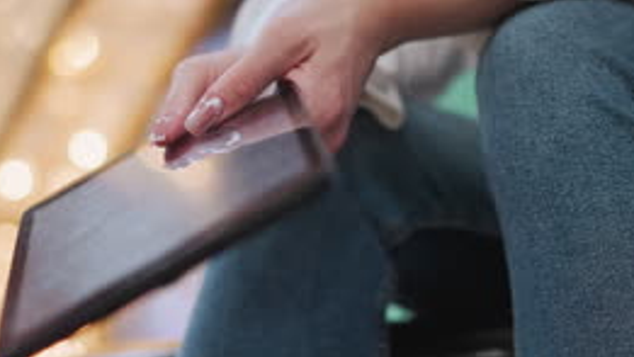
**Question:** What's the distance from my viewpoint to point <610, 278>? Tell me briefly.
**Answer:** In camera coordinates, point <610, 278> has a depth of 1046 mm.

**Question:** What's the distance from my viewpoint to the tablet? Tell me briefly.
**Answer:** In camera coordinates, the tablet has a depth of 1005 mm.

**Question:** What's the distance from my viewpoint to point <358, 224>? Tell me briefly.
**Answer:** In camera coordinates, point <358, 224> has a depth of 1305 mm.

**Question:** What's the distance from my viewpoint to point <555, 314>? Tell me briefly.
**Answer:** In camera coordinates, point <555, 314> has a depth of 1058 mm.

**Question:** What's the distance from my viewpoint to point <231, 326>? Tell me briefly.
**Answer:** In camera coordinates, point <231, 326> has a depth of 1257 mm.

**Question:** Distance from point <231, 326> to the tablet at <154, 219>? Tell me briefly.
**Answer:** A string stretched from the tablet at <154, 219> to point <231, 326> would measure 266 mm.

